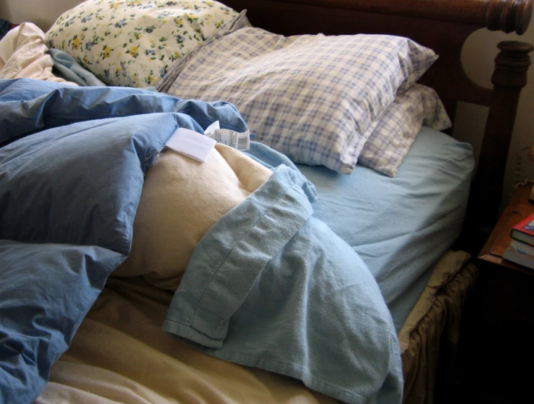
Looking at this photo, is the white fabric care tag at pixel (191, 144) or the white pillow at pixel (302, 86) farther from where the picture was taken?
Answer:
the white pillow
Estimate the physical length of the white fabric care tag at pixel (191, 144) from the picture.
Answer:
about 0.08 m
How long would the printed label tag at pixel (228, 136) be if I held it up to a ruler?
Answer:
about 0.10 m
